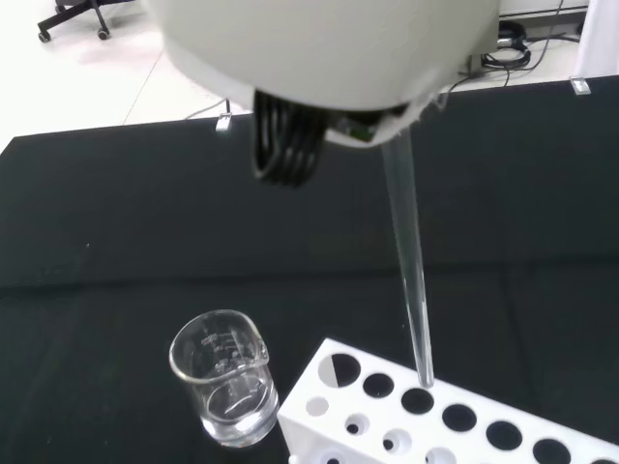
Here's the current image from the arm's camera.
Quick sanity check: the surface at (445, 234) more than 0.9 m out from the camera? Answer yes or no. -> no
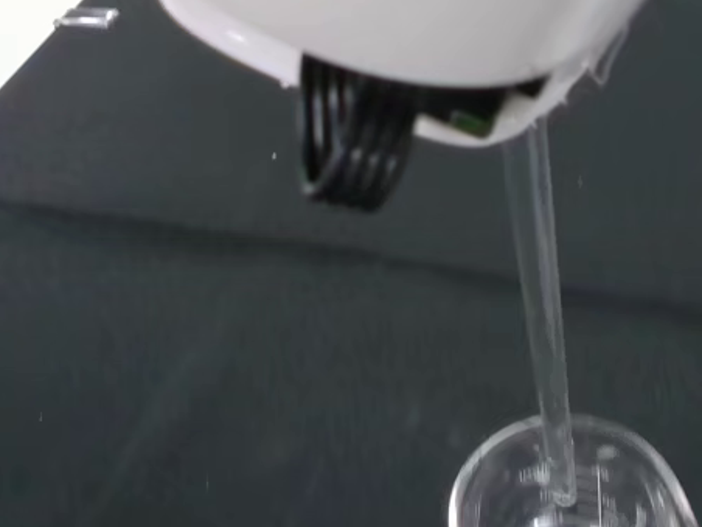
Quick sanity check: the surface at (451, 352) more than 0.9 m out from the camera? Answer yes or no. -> no
